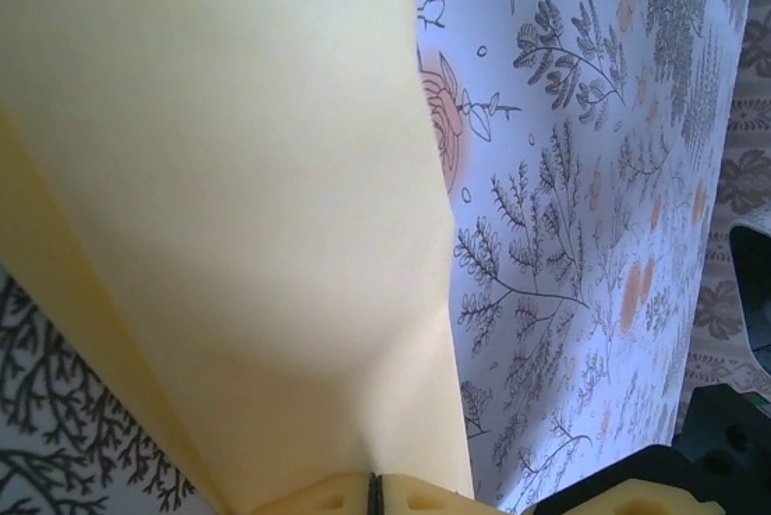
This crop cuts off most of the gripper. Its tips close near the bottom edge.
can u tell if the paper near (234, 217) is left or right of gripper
Left, I think.

